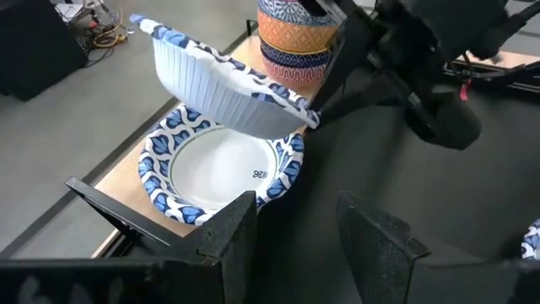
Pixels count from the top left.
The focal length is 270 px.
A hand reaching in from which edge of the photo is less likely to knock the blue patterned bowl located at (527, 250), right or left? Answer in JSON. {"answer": "left"}
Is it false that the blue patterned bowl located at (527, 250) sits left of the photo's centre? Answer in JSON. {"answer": "yes"}
